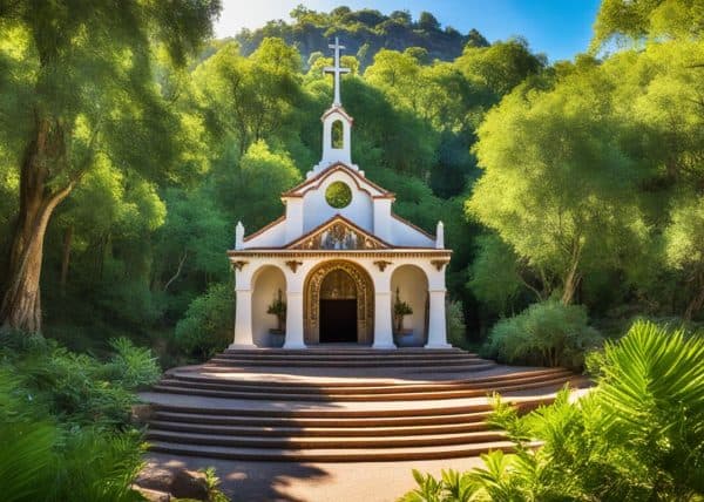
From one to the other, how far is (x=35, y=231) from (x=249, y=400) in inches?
291

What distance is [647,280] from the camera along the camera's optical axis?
2045 centimetres

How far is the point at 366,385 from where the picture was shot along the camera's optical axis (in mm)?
14852

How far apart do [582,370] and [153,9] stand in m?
17.0

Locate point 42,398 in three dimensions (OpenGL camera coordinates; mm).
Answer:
(-4536, -2161, -8414)

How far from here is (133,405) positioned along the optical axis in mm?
11398

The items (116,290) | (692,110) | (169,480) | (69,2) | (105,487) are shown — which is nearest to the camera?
(105,487)

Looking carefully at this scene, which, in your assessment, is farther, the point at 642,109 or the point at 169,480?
the point at 642,109

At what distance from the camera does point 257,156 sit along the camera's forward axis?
29562mm

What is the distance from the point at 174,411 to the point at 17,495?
11.5 metres

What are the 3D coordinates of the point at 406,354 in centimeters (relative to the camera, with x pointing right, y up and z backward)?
(187, -356, -1966)

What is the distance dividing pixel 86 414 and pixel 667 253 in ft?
54.9

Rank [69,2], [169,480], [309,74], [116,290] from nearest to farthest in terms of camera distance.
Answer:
[169,480]
[69,2]
[116,290]
[309,74]

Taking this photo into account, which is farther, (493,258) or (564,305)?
(493,258)

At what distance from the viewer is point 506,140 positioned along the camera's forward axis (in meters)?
21.5

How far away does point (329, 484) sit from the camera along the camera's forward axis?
29.5 ft

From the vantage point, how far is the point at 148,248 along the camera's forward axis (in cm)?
2494

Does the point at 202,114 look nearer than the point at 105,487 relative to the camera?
No

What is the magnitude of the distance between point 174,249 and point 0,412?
27558 mm

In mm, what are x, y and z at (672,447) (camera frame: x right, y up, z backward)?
(1189, -728, -2125)

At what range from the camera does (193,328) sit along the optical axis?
23109mm

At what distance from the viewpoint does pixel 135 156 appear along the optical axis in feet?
50.2

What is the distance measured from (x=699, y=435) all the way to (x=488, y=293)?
24.4 m
